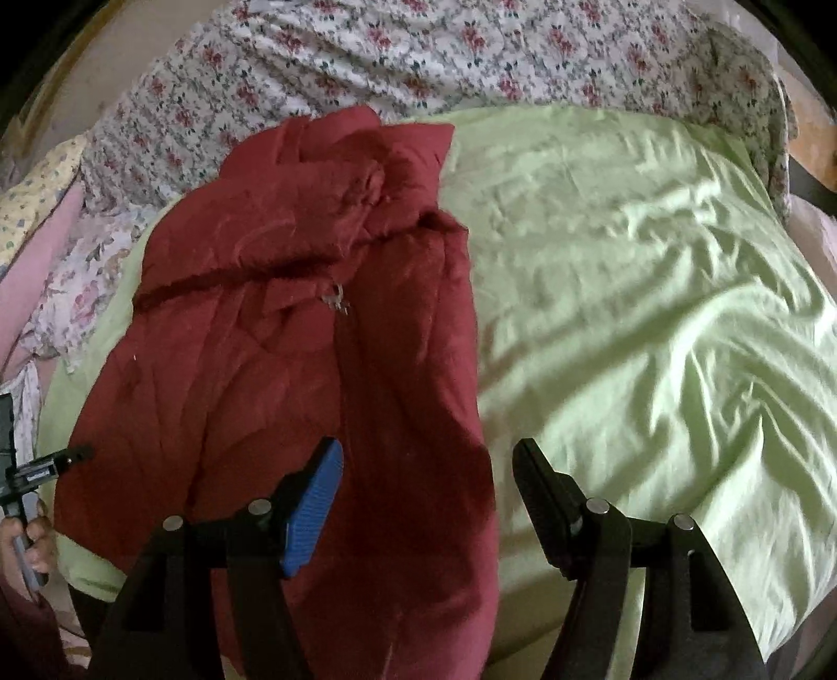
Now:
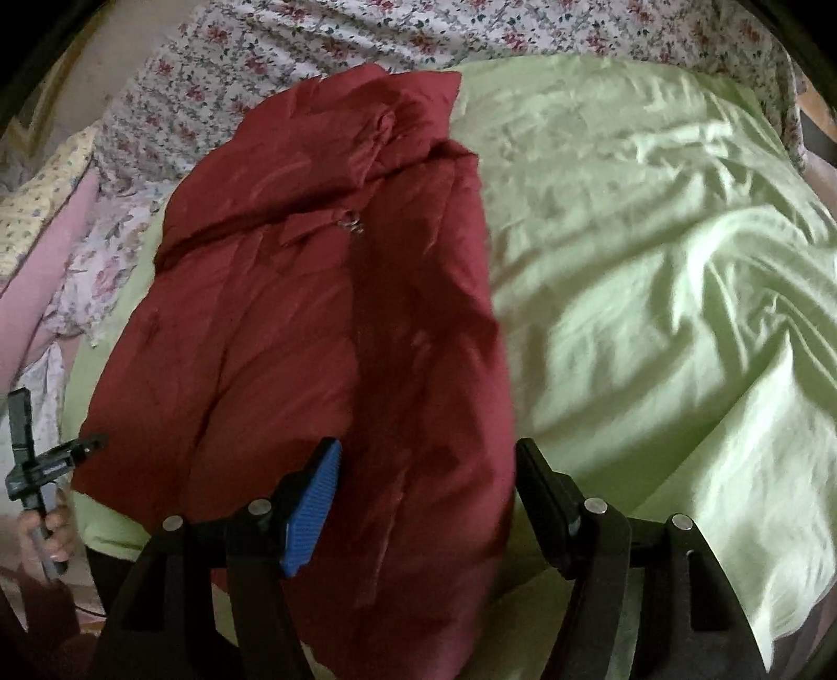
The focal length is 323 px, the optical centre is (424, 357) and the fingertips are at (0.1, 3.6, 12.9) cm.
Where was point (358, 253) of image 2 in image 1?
[343, 339]
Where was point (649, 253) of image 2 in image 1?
[635, 353]
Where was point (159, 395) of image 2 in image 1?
[141, 450]
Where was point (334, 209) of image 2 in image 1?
[318, 280]
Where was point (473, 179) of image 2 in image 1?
[463, 261]
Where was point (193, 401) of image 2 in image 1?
[177, 466]
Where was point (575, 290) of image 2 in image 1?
[559, 396]
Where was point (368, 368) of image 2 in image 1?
[357, 479]
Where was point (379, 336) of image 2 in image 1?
[366, 442]
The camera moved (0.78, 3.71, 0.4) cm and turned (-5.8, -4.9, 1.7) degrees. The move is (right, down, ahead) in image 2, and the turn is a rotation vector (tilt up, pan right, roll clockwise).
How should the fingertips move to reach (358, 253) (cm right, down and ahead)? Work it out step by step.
In image 1: (343, 339)
Lens distortion: too large to triangulate
Estimated depth ≈ 20.4 cm
Right of the camera ≈ -4.4 cm
Down from the camera ≈ -6.9 cm
Offset = (right, down, depth) − fingertips = (-4.4, -6.9, 20.4) − (0.1, 3.6, 12.9) = (-4.5, -10.5, 7.5) cm
Between the fingers? no
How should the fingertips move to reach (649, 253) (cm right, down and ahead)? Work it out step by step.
In image 1: (635, 353)
Lens distortion: too large to triangulate
Estimated depth ≈ 14.0 cm
Right of the camera ≈ 12.5 cm
Down from the camera ≈ -5.7 cm
Offset = (right, down, depth) − fingertips = (12.5, -5.7, 14.0) − (0.1, 3.6, 12.9) = (12.4, -9.3, 1.1) cm
Between the fingers? no
